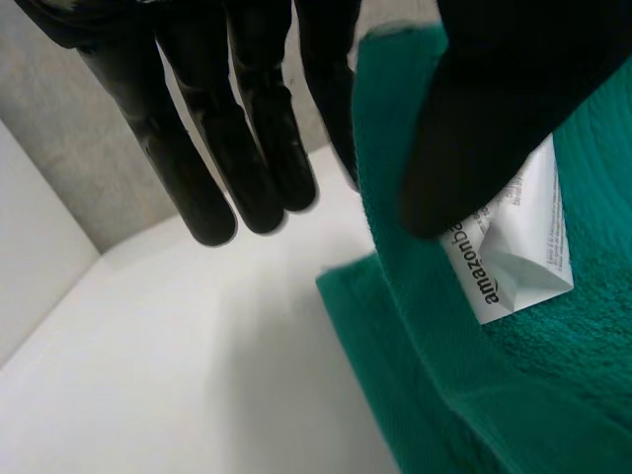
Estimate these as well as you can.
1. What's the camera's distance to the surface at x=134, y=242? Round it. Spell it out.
Twenty-one inches
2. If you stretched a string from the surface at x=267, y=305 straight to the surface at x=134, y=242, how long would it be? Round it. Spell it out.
Fifteen inches
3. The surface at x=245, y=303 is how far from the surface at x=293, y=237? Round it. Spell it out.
Three inches
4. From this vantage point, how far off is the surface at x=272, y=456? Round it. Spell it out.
Six inches
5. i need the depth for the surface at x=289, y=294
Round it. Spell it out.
Nine inches
